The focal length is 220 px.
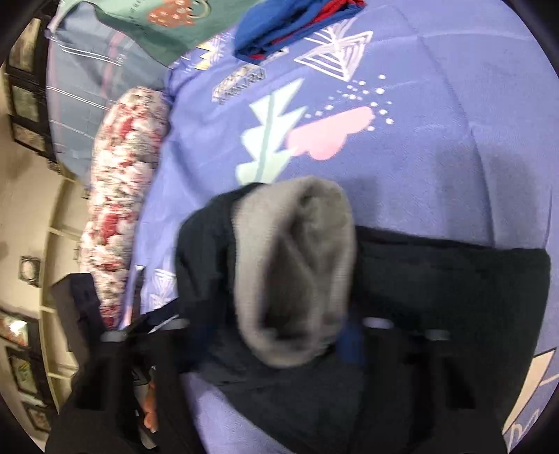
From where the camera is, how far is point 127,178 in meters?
0.45

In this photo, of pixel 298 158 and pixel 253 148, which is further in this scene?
pixel 253 148

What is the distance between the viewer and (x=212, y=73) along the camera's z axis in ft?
1.22

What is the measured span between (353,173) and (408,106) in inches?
3.13

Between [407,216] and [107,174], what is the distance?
2.224 ft

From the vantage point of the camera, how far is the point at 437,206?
0.361 feet

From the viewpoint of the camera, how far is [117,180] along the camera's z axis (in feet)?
1.46

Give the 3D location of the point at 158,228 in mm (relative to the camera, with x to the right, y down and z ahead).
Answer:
(-245, 1, 401)

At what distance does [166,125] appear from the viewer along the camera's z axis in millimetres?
529

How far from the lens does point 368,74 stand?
0.16 m

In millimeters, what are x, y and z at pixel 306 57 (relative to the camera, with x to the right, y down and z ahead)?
(38, -218, 210)

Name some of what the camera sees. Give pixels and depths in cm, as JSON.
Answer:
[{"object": "floral bolster", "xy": [122, 196], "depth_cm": 44.5}, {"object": "pants", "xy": [437, 314], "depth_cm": 8.1}]

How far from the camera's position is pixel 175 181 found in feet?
1.23

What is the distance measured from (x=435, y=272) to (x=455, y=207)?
0.161ft

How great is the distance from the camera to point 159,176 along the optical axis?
0.47m

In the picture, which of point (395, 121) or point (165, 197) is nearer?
point (395, 121)

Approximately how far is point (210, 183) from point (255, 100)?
136mm

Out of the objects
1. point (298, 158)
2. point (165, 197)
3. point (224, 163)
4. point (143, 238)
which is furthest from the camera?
point (143, 238)
